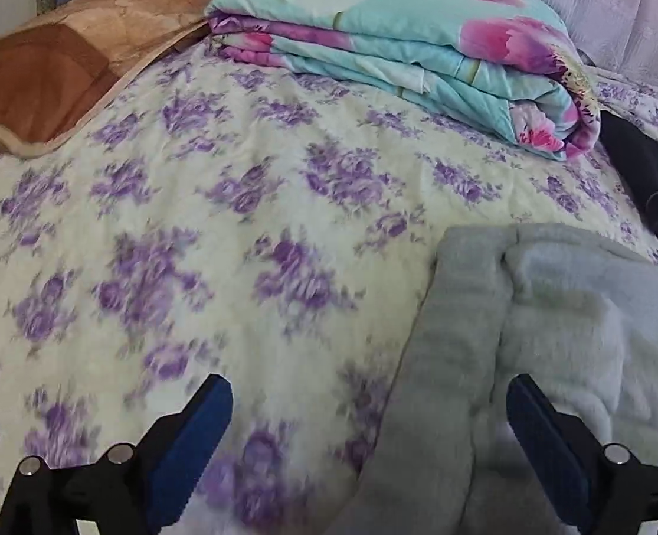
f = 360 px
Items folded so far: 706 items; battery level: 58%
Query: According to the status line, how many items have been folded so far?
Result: So far, 706 items have been folded.
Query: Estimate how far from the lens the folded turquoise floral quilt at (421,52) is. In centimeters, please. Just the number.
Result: 30.1
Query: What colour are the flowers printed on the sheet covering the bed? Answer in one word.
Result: Purple
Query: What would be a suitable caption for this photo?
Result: A robot gripper reaches over a bed with a flowery sheet and assorted folded fabrics.
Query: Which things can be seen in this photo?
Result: There is a floral sheet, a folded turquoise floral quilt, a grey cloth, a brown and tan fabric, a black item at the right edge and two gripper fingers.
